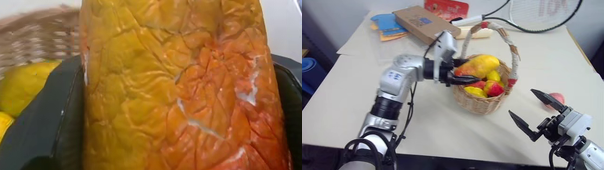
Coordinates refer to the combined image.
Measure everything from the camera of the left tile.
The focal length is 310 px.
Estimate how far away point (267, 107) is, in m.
0.07
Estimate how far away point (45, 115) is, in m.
0.07
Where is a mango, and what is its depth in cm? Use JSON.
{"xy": [184, 76], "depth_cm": 6.7}
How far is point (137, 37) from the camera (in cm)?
7.0
